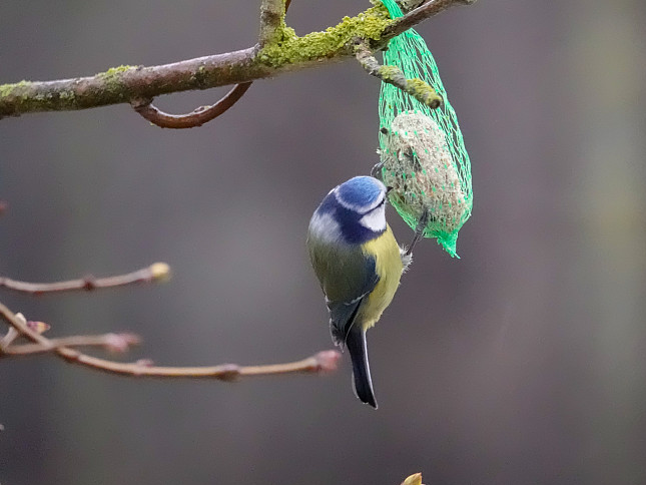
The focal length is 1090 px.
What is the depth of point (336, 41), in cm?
40.3
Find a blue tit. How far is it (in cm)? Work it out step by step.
Position in the image: (355, 267)
Opposite edges: (353, 178), (363, 401)
Size in the image = sqrt((363 - 353)**2 + (401 - 178)**2) = 223 px
Physical size ~ 10.7 cm
Depth = focal length * physical size / size in the image = 1090 * 10.7 / 223 = 52.3 cm
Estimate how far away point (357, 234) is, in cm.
51.7
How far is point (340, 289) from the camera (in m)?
0.525
